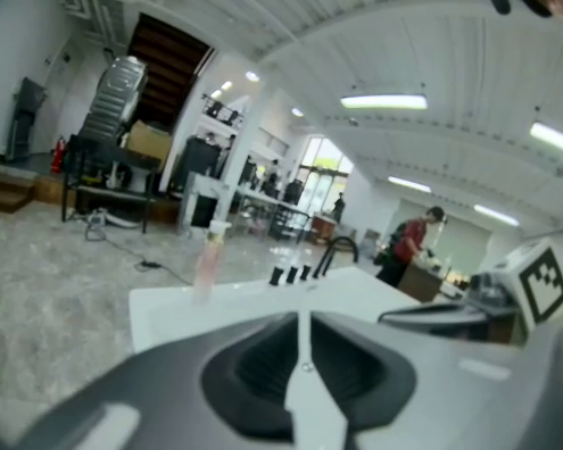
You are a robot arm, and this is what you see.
distant one of the spot at x=380, y=165, the bottle seen at x=206, y=259: The spot at x=380, y=165
the spot at x=372, y=118 z distance from camera: 2.54 m
farther of the spot at x=316, y=81 and the spot at x=419, y=168: The spot at x=419, y=168
